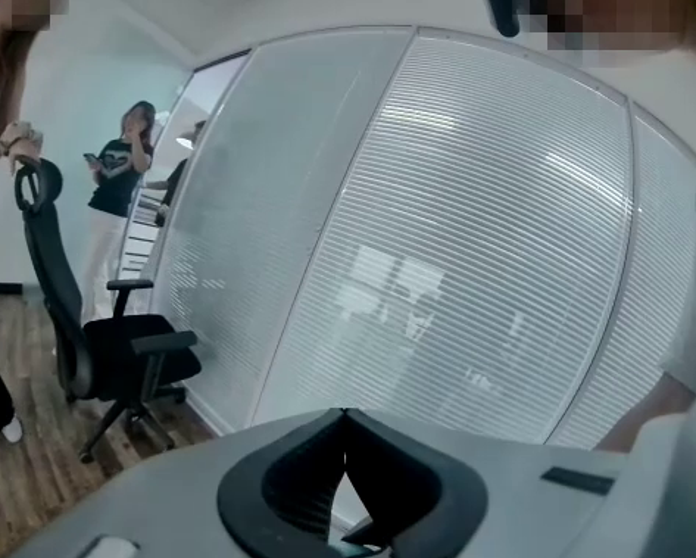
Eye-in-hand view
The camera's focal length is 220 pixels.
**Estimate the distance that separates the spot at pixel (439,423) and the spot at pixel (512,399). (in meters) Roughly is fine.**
Approximately 0.26 metres

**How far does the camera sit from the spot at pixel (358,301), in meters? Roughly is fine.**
Approximately 0.79 metres

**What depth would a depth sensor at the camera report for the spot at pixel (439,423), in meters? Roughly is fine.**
Approximately 0.65 metres

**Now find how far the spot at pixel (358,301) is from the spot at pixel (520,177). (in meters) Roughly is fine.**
Approximately 0.74 metres

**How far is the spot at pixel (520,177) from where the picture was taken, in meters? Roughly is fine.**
Approximately 0.65 metres

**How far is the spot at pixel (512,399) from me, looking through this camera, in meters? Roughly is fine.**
Approximately 0.58 metres

